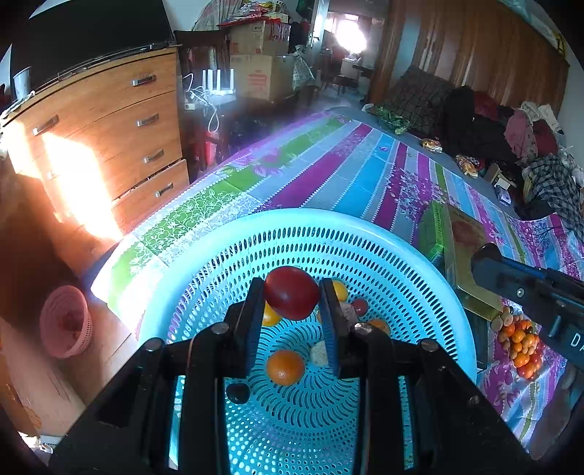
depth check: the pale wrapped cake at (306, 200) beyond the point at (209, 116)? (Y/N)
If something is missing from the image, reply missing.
missing
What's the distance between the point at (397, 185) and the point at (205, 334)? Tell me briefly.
Estimated: 66.8 cm.
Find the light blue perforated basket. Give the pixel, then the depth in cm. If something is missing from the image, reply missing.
(419, 263), 26.3 cm
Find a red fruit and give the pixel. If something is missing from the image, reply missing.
(291, 292)
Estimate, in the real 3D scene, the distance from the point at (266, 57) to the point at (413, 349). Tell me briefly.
154.9 cm or so.
